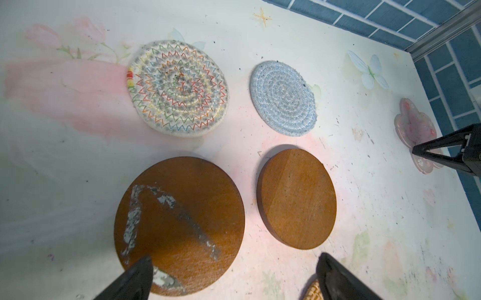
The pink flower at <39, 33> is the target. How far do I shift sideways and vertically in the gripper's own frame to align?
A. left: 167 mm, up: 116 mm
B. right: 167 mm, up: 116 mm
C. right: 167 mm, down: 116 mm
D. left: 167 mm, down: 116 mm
A
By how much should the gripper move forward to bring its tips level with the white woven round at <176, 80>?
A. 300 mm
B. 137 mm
B
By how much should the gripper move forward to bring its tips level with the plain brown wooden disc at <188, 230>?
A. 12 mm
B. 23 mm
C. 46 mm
C
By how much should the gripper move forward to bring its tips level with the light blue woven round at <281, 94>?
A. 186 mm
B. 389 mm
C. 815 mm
A
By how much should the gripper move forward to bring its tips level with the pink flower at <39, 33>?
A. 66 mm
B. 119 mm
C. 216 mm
B
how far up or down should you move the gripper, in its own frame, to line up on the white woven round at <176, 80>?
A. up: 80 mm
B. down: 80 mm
A
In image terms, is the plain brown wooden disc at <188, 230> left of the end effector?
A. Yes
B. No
A
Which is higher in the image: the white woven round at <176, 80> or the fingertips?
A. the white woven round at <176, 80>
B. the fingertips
A
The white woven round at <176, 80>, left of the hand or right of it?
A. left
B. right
A
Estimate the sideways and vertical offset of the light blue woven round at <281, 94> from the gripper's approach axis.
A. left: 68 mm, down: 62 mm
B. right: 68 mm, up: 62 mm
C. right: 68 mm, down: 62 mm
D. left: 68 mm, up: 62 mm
B
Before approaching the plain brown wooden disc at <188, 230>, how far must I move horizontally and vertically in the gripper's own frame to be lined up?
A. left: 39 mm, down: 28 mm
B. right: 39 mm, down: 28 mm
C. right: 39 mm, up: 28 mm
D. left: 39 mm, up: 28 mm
A
